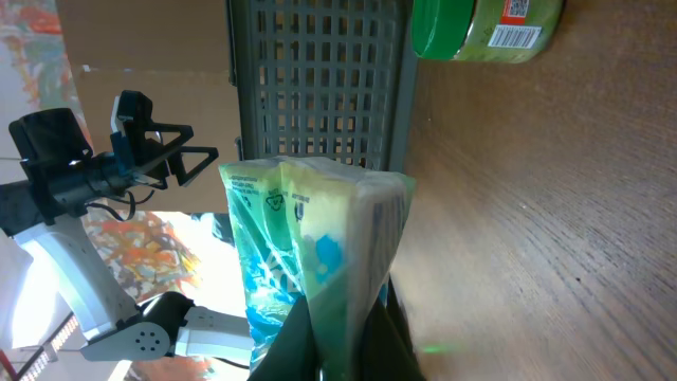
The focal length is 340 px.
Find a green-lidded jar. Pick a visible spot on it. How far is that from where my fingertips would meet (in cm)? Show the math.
Where the fingertips would meet: at (334, 315), depth ≈ 9.5 cm
Green-lidded jar: at (499, 31), depth ≈ 22.5 cm
Ahead = object depth - fingertip depth = 22.5 - 9.5 = 13.0 cm
Right of the fingertips ≈ 10.9 cm
Down from the fingertips ≈ -14.0 cm
Straight-line distance = √(ahead² + right² + down²) = √(13.0² + 10.9² + (-14.0)²) = 22.0 cm
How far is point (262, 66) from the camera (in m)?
0.495
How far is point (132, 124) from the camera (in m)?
0.437
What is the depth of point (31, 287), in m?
2.571
